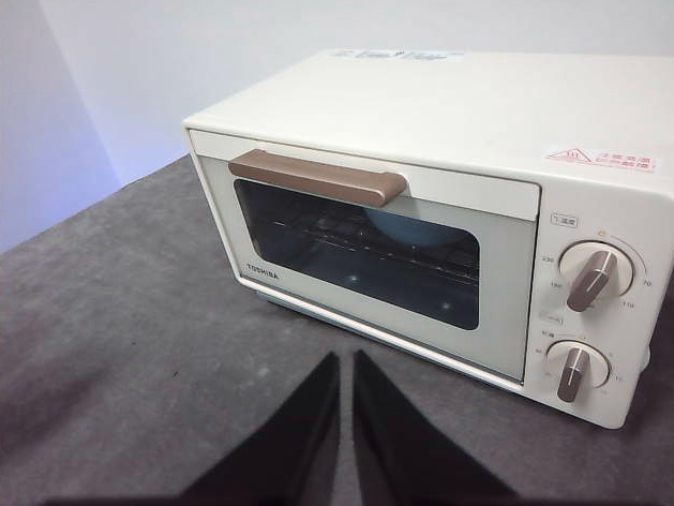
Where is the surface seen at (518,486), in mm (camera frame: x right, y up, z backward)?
(120, -155, -322)

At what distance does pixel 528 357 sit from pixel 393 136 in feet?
0.559

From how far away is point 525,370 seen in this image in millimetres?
330

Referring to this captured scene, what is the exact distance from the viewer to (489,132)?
0.292 meters

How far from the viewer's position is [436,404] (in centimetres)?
38.1

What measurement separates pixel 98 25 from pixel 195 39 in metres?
0.214

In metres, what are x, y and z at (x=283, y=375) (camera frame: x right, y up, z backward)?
(-0.047, -0.109, -0.429)

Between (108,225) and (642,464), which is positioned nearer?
(642,464)

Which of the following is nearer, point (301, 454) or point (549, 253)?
point (301, 454)

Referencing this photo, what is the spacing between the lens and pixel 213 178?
42.4 centimetres

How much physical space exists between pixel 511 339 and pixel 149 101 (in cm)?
81.8

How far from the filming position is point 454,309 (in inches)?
13.44

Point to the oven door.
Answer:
[367,253]

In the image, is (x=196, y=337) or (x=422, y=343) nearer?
(x=422, y=343)

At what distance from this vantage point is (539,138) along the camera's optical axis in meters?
0.274

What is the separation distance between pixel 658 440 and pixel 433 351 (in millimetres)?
163

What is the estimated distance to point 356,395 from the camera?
0.103m

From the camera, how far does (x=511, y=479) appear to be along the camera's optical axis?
0.326m
